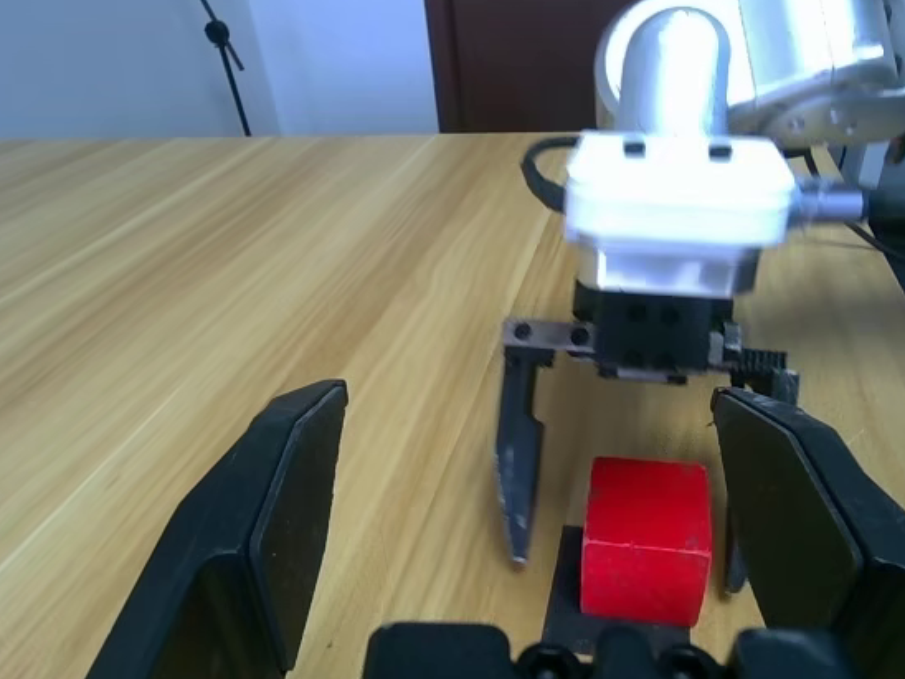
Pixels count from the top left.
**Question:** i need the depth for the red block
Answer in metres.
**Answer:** 0.21 m

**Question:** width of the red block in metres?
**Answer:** 0.04 m

